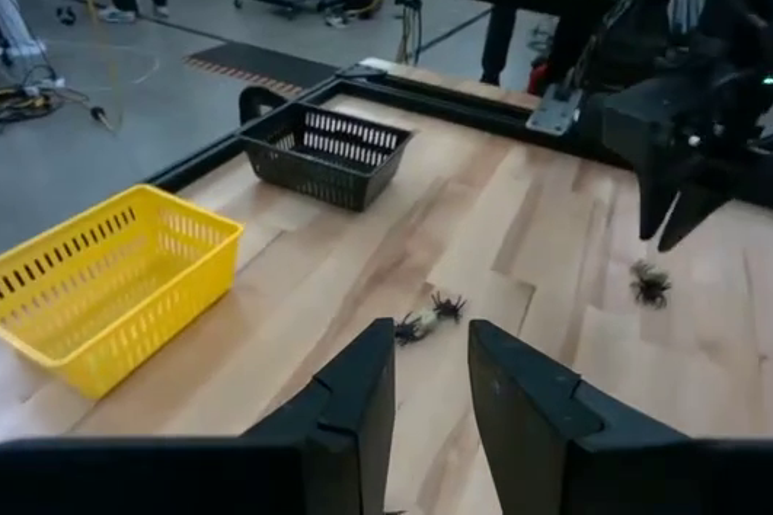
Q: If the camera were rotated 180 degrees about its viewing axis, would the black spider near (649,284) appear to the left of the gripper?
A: Yes
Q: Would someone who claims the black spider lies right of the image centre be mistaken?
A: No
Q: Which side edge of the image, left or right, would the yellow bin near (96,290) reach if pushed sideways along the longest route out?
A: Right
